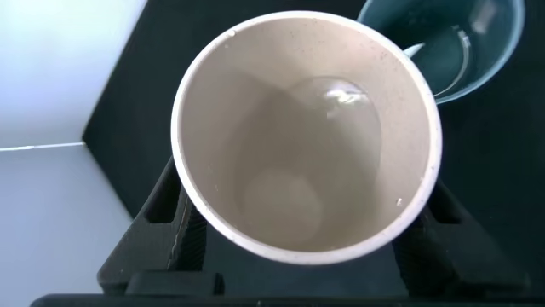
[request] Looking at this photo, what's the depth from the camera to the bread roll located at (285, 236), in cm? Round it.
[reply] Bread roll not found
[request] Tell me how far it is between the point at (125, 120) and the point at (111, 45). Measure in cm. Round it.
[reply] 11
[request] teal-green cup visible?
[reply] Yes
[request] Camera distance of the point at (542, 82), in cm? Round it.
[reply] 19
